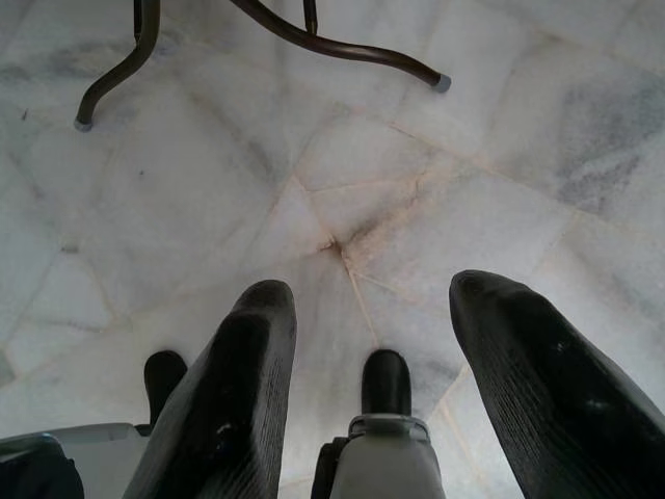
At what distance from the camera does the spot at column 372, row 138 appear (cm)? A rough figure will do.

Maybe 71 centimetres.

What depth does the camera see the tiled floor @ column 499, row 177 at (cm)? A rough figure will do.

Looks like 68 centimetres.

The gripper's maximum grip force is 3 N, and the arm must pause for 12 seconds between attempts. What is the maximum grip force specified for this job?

3 N

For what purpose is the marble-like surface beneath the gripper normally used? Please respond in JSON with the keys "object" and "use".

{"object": "floor", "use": "walking and standing on"}

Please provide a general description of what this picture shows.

The picture shows a pale, veined stone floor viewed from above, with dark gripper fingers at the bottom and curved metal legs with grey end caps at the top.

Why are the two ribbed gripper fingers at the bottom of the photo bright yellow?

The ribbed gripper fingers are black, not bright yellow.

